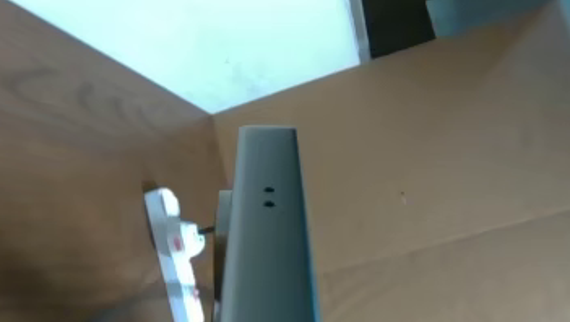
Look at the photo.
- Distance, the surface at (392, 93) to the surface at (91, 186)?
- 691mm
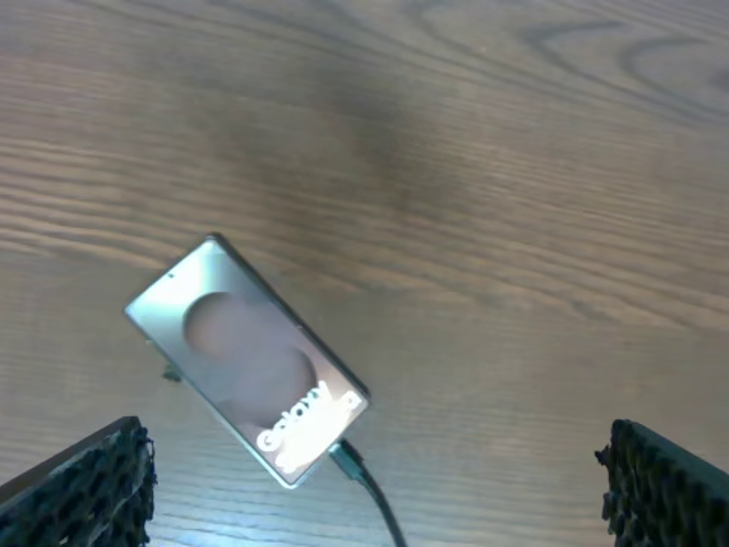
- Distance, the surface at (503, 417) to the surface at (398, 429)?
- 80mm
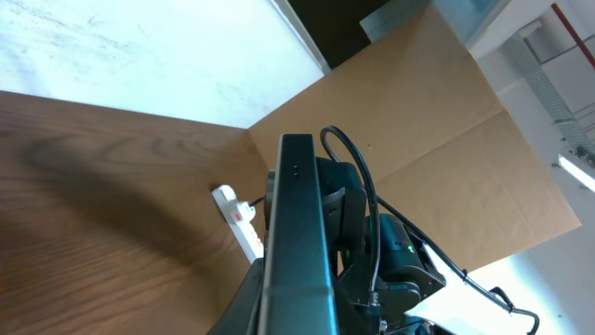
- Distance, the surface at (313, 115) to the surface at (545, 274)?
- 3375mm
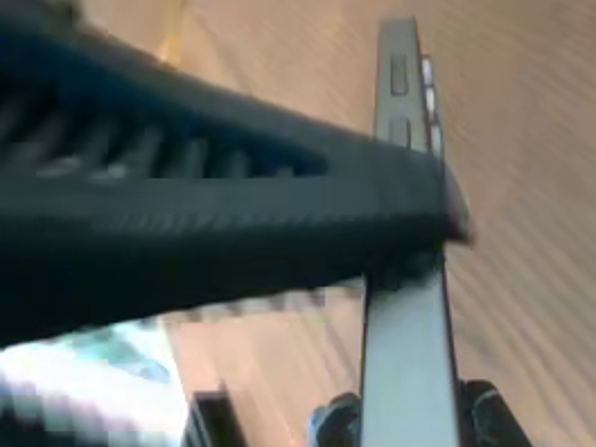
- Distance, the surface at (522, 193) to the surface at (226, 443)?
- 311mm
